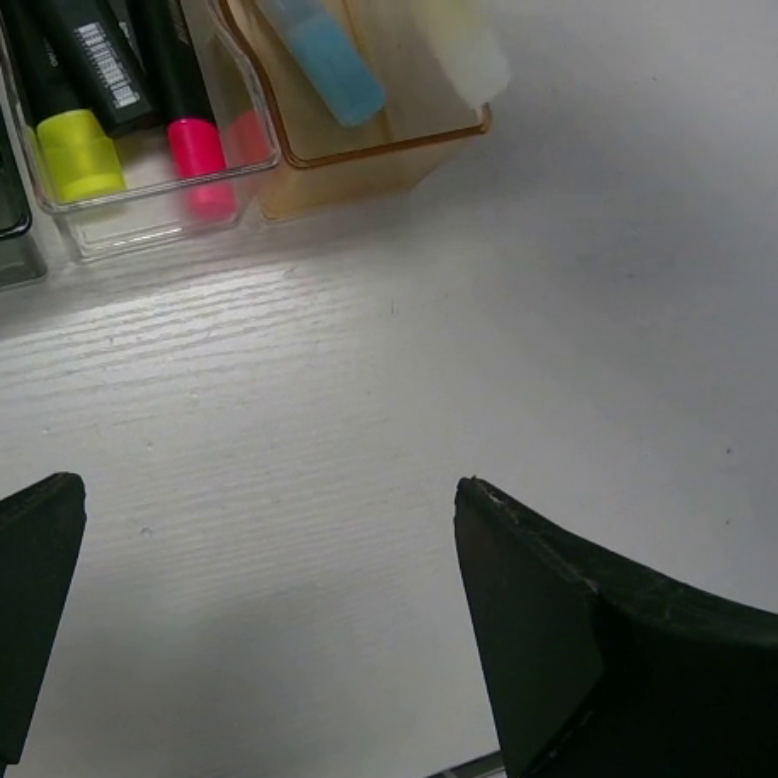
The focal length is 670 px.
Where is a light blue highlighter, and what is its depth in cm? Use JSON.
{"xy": [324, 50], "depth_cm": 27.5}
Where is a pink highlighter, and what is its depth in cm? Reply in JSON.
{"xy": [164, 38], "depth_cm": 25.9}
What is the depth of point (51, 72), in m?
0.25
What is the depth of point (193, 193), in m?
0.22
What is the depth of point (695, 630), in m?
0.07
